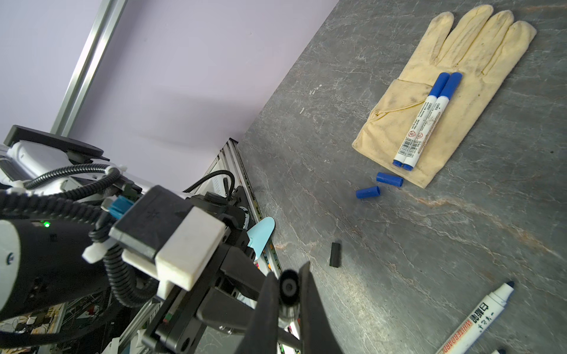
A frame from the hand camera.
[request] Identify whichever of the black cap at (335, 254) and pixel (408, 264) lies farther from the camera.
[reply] The black cap at (335, 254).
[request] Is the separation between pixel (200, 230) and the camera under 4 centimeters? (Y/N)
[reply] N.
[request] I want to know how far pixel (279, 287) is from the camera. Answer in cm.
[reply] Approximately 8.5 centimeters.
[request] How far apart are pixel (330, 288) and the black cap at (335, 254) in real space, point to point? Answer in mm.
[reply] Approximately 51 millimeters.
